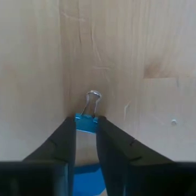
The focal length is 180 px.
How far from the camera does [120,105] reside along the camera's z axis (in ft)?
0.354

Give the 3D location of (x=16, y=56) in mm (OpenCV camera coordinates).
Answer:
(-43, -22, 88)

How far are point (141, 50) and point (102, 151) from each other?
0.058m

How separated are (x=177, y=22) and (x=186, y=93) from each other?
0.042 meters

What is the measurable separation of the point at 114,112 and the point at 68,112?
0.027m

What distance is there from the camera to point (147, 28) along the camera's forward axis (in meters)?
0.097

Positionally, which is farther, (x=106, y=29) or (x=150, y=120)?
(x=150, y=120)

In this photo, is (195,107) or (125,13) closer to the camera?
(125,13)

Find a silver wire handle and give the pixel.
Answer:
[93, 101]

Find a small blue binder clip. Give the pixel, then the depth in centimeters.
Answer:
(86, 122), 10.5 centimeters

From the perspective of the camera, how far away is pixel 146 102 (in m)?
0.110

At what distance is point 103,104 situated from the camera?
0.346 ft

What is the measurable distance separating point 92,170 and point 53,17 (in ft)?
0.309

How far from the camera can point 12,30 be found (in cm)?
8.4

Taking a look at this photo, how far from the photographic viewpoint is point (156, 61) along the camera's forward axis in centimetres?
10.4

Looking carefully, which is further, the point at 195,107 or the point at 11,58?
the point at 195,107

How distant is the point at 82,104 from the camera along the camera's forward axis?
4.05 inches

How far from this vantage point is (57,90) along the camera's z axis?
9.8 centimetres

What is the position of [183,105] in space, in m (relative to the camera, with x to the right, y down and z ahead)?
(0.051, 0.004, 0.116)
